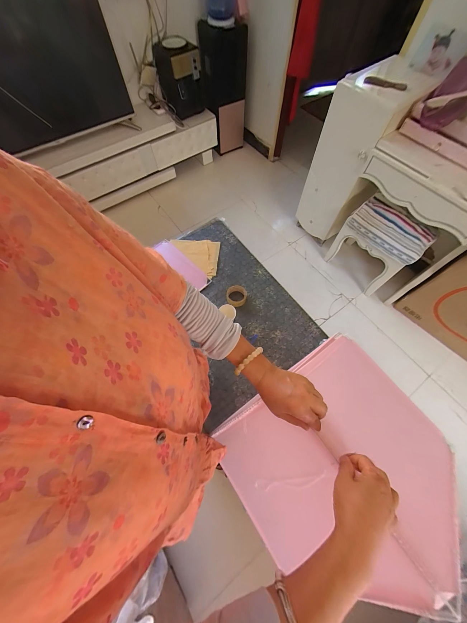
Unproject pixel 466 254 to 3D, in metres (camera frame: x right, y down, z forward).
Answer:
(1.129, -0.277, 1.064)

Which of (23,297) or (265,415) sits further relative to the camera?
(265,415)

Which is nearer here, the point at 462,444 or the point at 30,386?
the point at 30,386

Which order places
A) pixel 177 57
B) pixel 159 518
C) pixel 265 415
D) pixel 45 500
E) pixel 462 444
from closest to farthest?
pixel 45 500 → pixel 159 518 → pixel 265 415 → pixel 462 444 → pixel 177 57

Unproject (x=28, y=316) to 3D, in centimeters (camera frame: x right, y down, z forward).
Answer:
(-13.1, 0.3, 14.0)

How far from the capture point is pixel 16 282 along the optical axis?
14.4cm

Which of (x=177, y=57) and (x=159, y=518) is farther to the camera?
(x=177, y=57)

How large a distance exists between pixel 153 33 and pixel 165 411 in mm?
2279

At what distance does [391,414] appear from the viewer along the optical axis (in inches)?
20.30

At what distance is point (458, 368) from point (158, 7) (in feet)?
9.305

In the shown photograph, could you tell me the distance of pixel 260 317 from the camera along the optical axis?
3.201ft

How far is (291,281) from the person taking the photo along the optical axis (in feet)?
5.236

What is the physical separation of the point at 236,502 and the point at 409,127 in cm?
184.0

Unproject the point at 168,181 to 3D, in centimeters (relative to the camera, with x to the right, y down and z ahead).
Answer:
(-59.9, -119.0, 201.2)

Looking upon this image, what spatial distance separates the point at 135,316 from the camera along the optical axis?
20.9 centimetres

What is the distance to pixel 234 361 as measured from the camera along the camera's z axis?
37.6cm

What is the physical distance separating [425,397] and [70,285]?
1.746 metres

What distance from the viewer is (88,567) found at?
0.142m

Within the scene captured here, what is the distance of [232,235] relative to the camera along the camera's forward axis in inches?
46.18

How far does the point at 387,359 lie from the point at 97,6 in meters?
2.584

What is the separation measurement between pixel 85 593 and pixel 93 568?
1.5cm

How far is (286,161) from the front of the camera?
238.5cm

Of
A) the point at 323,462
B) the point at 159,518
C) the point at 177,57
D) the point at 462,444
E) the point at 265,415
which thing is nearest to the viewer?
the point at 159,518
